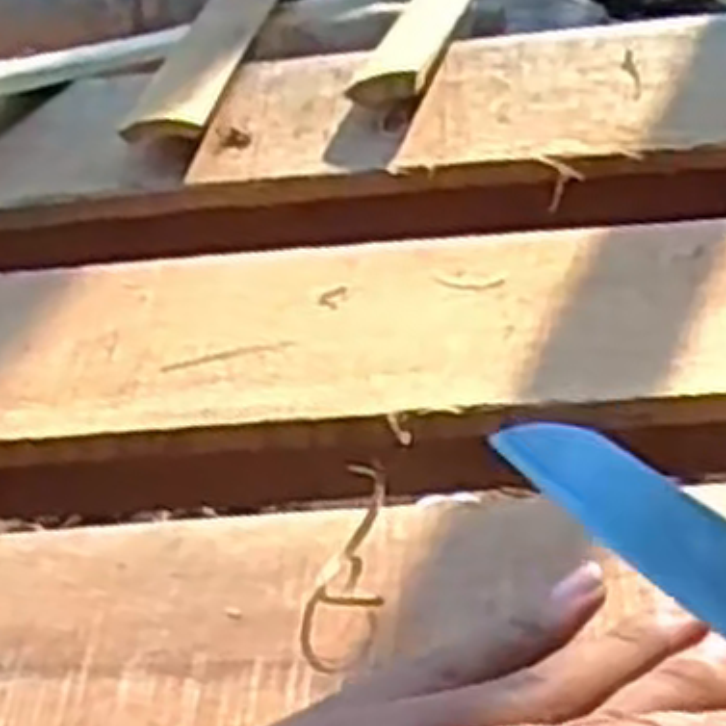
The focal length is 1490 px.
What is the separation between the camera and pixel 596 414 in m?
0.389

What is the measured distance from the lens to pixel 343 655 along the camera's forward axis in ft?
1.076

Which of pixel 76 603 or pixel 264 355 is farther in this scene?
pixel 264 355

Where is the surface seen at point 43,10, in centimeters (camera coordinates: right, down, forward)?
(-14.5, -15.9, 69.2)

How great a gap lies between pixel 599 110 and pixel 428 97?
60 millimetres

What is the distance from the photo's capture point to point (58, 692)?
331mm

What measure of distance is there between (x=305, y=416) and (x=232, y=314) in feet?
0.186

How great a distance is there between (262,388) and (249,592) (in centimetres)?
8.1

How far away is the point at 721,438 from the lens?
383 millimetres

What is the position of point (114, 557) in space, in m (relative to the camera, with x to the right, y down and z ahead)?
(-0.061, 0.048, 0.364)

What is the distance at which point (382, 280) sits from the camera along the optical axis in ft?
1.486

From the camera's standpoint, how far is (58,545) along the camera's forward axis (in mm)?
370

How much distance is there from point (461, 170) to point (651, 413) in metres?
0.135

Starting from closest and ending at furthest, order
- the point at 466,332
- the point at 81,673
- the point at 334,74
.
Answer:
the point at 81,673 < the point at 466,332 < the point at 334,74

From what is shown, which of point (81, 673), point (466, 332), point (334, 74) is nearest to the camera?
point (81, 673)

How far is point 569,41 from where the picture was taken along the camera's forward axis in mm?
538

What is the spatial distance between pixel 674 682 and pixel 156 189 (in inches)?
10.73

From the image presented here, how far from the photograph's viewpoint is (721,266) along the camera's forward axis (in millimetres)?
433

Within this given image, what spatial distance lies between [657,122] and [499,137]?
52mm

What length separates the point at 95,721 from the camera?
32.3 centimetres

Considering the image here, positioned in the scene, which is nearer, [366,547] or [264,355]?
[366,547]

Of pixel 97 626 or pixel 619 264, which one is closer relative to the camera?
pixel 97 626

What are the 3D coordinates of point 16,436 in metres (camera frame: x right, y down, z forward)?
(-0.095, 0.020, 0.413)
